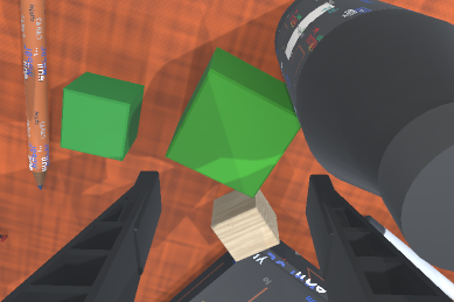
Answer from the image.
To center the gripper on the bottle at 438,155, go left or right?
Right.
Give the lateral move that would center the gripper on the cube at 100,116.
0.067 meters left.
Where's the pen at 435,276 relative to the claw, left or right?
Right.
whats the distance to the block at 244,224 from the gripper fingers
0.065 meters.
Which direction and how far sideways to align the fingertips with the marker at 35,67?
0.107 meters left.
Within 0.05 meters, is the end effector aimed at the block at 235,125? Reply YES or NO.
YES.
How far is point 85,135 from the fingertips, broken down into sideways, up-down and forward-back?
0.076 meters left, 0.007 meters up, 0.040 meters forward.
